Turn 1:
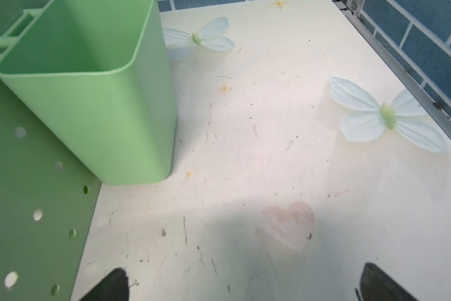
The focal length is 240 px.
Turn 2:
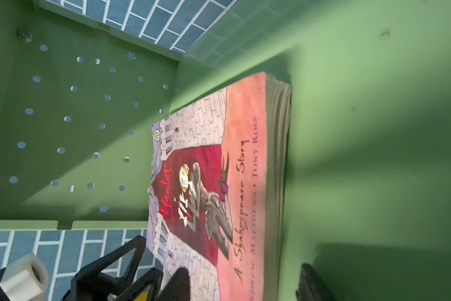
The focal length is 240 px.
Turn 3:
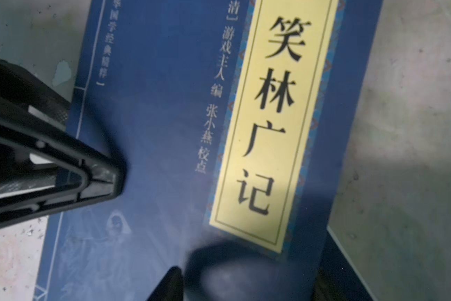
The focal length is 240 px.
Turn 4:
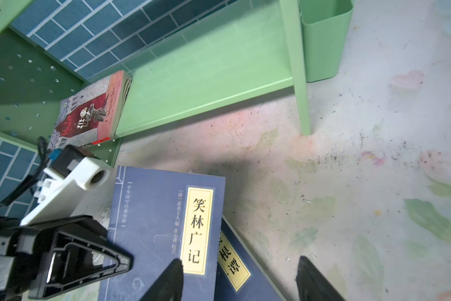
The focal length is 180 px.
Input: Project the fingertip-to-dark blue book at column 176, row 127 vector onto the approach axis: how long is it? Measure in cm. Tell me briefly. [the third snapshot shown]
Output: That'd be 3 centimetres.
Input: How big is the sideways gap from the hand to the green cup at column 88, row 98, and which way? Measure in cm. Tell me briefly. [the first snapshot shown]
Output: Roughly 7 centimetres left.
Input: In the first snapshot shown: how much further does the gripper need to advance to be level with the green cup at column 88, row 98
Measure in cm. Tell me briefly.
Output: The green cup at column 88, row 98 is 5 centimetres ahead.
